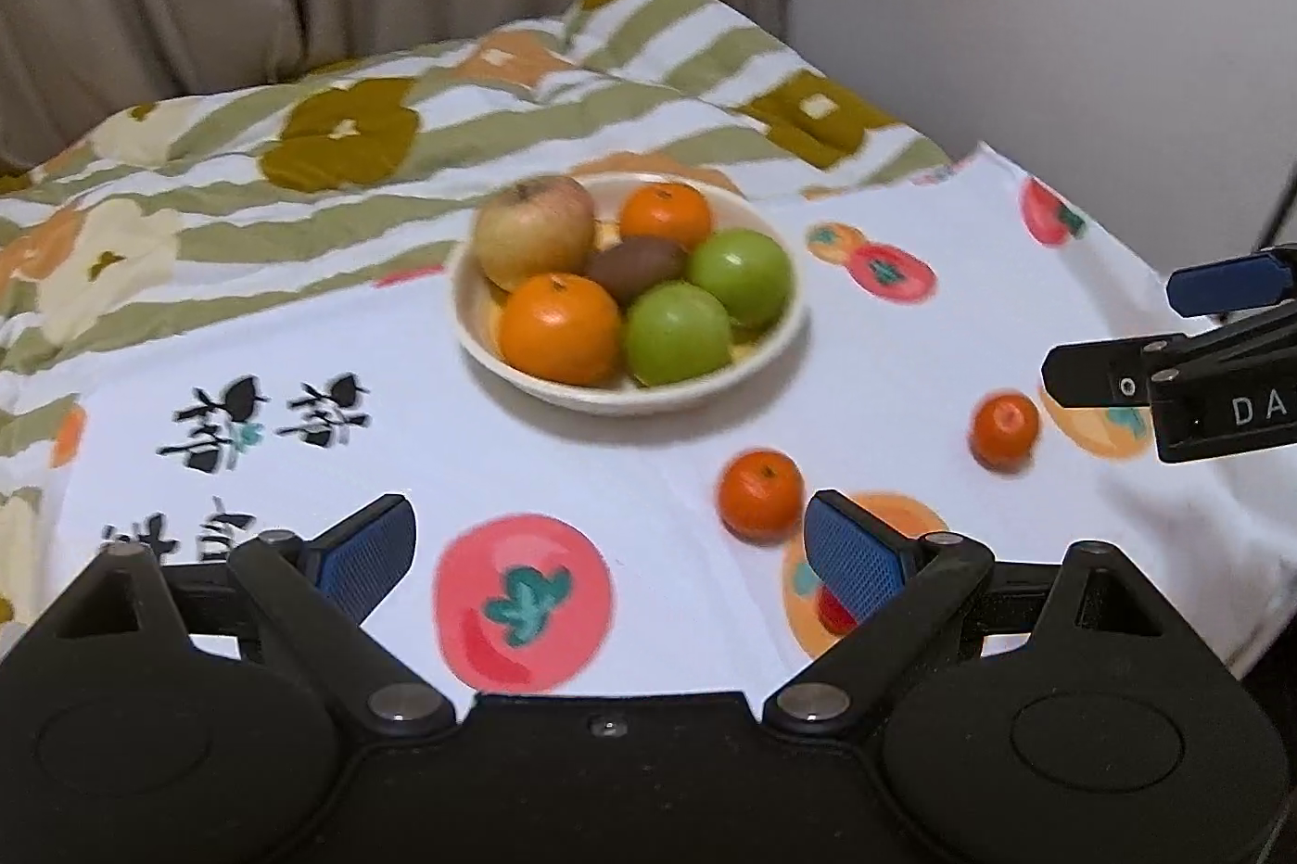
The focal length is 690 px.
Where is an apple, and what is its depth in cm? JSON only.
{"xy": [534, 227], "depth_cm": 36.4}
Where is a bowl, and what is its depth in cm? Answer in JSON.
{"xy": [472, 294], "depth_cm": 38.9}
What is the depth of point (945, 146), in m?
1.095
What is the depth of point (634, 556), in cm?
28.9
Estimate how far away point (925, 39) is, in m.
1.047
